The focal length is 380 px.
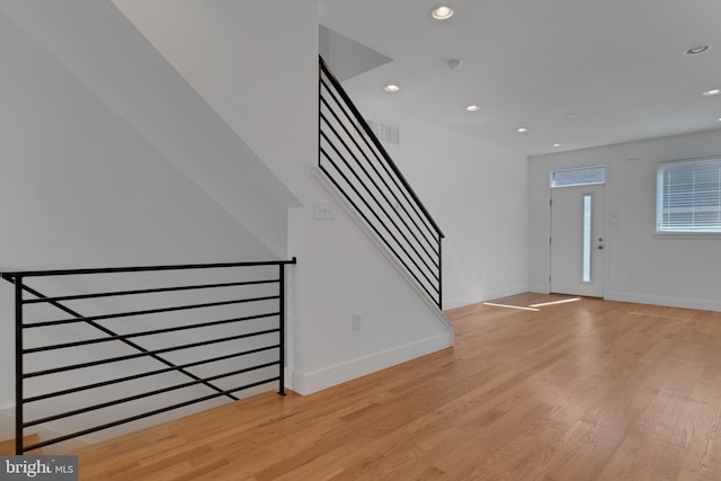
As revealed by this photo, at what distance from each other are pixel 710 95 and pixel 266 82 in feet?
16.5

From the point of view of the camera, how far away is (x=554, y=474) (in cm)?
182

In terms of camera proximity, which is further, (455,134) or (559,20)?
(455,134)

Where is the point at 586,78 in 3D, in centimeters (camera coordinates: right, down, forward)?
(233, -167, 388)

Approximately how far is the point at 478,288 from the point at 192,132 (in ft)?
17.2

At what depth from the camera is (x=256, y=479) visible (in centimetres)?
178

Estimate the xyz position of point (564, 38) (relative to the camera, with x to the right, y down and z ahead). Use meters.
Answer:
(1.69, -1.67, 3.11)

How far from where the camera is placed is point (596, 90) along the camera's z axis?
165 inches

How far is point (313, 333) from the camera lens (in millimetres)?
2752

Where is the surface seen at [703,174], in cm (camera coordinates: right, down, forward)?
(534, -104, 585)

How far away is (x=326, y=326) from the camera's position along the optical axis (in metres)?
2.83

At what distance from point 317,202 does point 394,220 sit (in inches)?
90.1

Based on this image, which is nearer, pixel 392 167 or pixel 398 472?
pixel 398 472

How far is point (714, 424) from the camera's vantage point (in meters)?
2.33

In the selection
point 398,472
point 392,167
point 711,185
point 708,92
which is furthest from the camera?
point 711,185

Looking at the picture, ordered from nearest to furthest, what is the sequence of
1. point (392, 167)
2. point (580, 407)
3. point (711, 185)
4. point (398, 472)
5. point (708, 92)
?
point (398, 472), point (580, 407), point (392, 167), point (708, 92), point (711, 185)

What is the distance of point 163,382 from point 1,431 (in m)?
1.11

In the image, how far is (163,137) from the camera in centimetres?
280

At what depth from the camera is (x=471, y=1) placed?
8.64 feet

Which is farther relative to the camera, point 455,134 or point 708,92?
point 455,134

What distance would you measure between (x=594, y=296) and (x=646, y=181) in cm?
217

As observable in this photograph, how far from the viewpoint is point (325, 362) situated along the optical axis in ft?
9.27

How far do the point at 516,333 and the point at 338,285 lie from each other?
260 centimetres
